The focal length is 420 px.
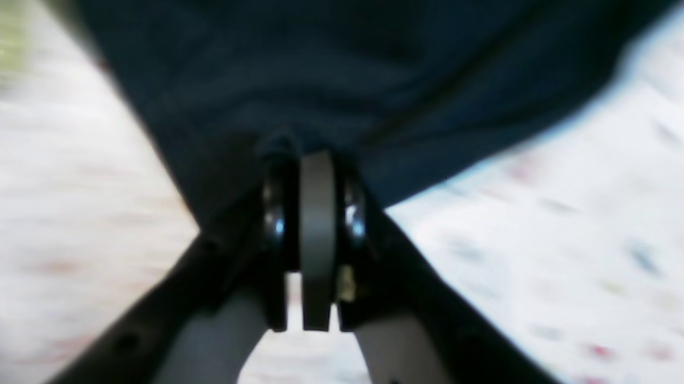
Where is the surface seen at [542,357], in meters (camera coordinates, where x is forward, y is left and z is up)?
(0.195, -0.090, -0.075)

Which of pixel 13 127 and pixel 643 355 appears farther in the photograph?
pixel 13 127

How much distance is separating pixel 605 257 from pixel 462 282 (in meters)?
0.059

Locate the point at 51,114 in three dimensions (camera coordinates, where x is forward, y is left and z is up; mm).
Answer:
(267, 196, 53)

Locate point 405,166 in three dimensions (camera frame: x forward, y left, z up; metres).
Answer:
(0.180, -0.026, 0.011)

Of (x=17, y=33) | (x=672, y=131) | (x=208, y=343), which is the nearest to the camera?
(x=208, y=343)

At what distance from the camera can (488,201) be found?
0.198m

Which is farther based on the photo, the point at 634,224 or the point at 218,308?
the point at 634,224

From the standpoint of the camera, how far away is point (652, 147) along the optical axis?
179mm

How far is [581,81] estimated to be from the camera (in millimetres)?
175

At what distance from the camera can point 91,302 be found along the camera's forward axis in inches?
11.07

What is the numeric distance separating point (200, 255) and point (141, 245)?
21.2 cm

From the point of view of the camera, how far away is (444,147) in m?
0.179

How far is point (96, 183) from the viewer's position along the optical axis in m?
0.269

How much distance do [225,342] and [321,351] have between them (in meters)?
0.161

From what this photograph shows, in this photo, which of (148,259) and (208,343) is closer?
(208,343)

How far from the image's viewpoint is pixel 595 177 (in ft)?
0.608

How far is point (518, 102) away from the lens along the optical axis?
0.584 feet

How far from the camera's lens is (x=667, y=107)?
0.176 meters

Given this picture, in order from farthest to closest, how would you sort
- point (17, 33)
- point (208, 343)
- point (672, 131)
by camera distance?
point (17, 33) → point (672, 131) → point (208, 343)

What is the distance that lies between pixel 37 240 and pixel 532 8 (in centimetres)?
34.0

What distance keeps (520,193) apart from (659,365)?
9.0cm

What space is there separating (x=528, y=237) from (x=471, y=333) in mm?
145
